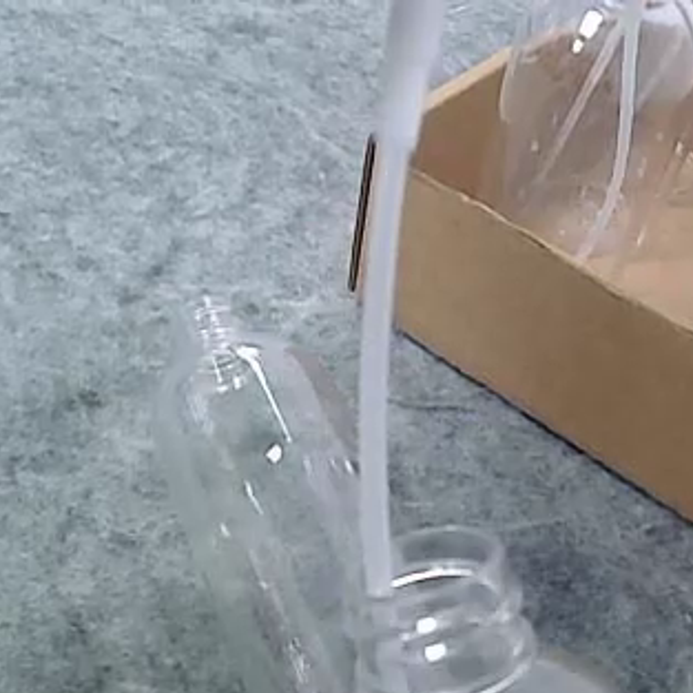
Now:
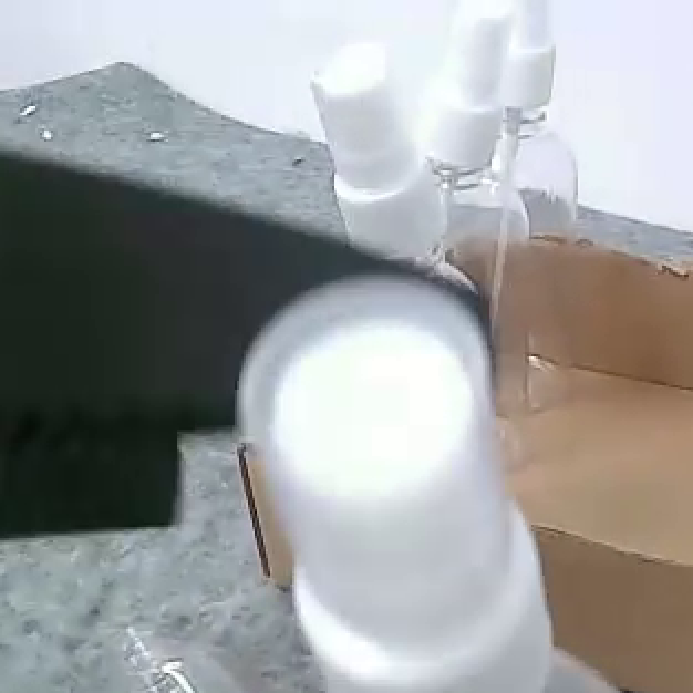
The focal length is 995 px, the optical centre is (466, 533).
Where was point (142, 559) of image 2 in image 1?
[218, 229]
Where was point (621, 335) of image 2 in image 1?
out of view
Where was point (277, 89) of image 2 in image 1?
out of view
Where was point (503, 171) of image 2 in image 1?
out of view
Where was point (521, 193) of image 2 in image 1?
out of view
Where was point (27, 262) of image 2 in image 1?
moved
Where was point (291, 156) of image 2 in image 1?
out of view
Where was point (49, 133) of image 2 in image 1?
out of view
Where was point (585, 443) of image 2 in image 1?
out of view
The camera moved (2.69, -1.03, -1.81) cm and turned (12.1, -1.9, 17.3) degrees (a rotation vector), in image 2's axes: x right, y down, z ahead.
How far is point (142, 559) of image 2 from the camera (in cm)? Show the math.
Match in image 1: (218, 229)
Lens distortion: small
Without the rotation = (218, 229) rotated by (-12.1, 1.9, -17.3) degrees = (215, 524)
Parallax in x = 215 - 142 = 73 px
Pixels from centre = 215 - 466 = -251 px
Depth = (focal length × move right - pixels from centre × move ahead) / parallax = (995 × 2.69 - (-251) × (-1.81)) / 73 = (2676.55 - 454.31) / 73 = 2222.24 / 73 = 30.4 cm
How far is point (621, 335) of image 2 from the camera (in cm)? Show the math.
Match in image 1: out of view, so can't triangulate
Estimated depth ≈ 36.7 cm
